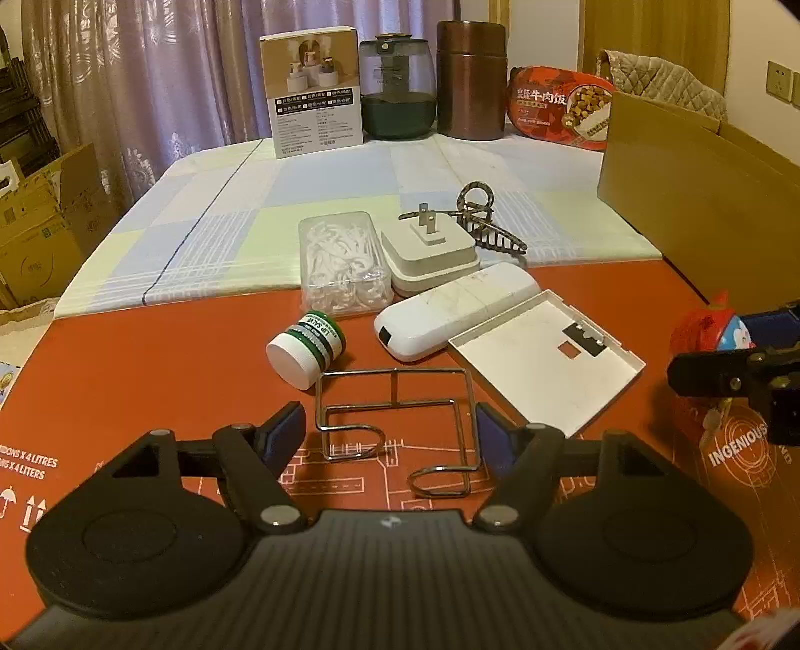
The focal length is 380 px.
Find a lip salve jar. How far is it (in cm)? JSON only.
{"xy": [308, 350], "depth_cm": 18.0}
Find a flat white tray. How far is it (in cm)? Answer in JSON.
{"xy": [540, 370], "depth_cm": 19.4}
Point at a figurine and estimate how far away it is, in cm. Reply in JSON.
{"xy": [700, 330], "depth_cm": 11.8}
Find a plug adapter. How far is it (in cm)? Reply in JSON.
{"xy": [430, 250], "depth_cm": 24.2}
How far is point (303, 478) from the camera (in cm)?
15.6
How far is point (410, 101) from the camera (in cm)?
47.2
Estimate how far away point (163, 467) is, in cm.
7.0
